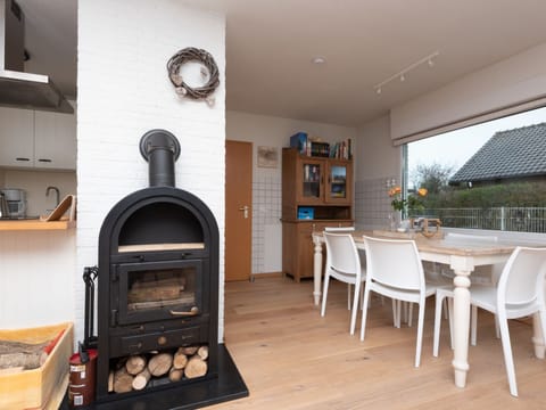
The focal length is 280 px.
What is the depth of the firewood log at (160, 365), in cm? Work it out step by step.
Opposite edges: (147, 365), (172, 365)
Real size: about 13.6 cm
Size in pixels = 172 - 147 = 25 px
Distance = focal length * real size / size in pixels = 280 * 13.6 / 25 = 152.3 cm
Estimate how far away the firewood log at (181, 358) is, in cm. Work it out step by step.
Opposite edges: (181, 348), (179, 369)
Real size: about 12.1 cm
Size in pixels = sqrt((181 - 179)^2 + (369 - 348)^2) = 21 px
Distance = focal length * real size / size in pixels = 280 * 12.1 / 21 = 161.3 cm
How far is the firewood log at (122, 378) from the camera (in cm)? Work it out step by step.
Opposite edges: (123, 367), (123, 393)
Real size: about 13.5 cm
Size in pixels = 393 - 367 = 26 px
Distance = focal length * real size / size in pixels = 280 * 13.5 / 26 = 145.4 cm
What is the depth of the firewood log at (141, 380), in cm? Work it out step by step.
Opposite edges: (132, 387), (150, 374)
Real size: about 11.8 cm
Size in pixels = sqrt((150 - 132)^2 + (387 - 374)^2) = 22 px
Distance = focal length * real size / size in pixels = 280 * 11.8 / 22 = 150.2 cm
